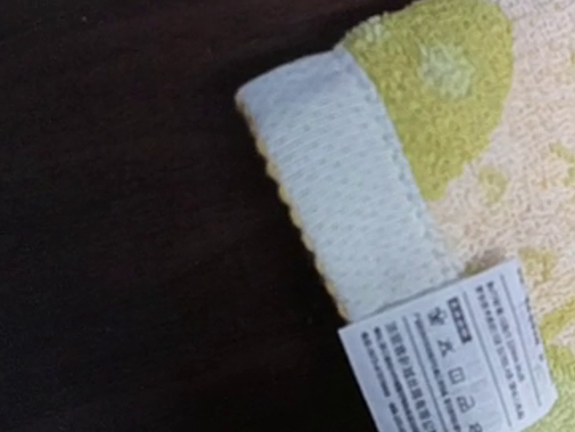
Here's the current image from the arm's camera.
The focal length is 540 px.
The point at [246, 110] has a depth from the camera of 0.092 meters.
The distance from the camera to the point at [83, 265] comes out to 0.097 meters.
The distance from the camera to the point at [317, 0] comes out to 0.099 meters.
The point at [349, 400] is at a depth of 0.097 meters.
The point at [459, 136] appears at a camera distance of 0.091 meters.
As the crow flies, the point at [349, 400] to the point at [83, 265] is 0.056 meters.
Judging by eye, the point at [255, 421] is 0.097 meters from the camera.
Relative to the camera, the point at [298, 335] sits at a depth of 0.097 meters.
